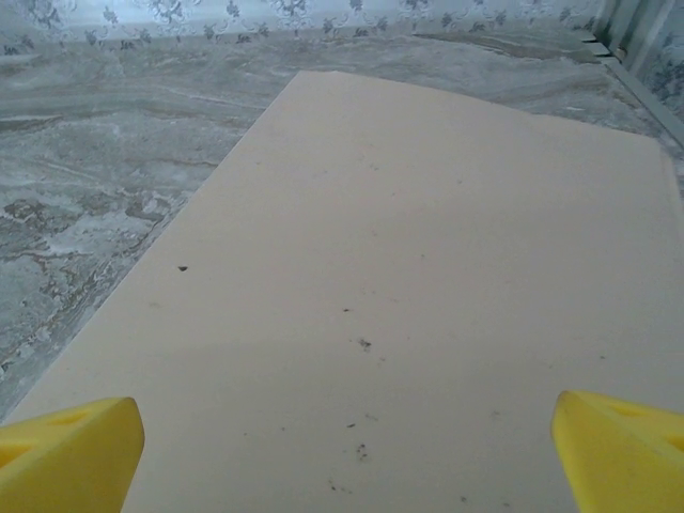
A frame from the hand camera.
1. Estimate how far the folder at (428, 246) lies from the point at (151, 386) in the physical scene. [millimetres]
131
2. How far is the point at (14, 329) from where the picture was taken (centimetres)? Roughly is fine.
19
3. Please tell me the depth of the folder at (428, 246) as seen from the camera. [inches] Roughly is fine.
8
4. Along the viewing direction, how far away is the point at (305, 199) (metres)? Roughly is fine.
0.21
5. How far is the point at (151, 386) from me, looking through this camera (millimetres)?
149
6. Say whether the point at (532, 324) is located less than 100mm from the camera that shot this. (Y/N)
N
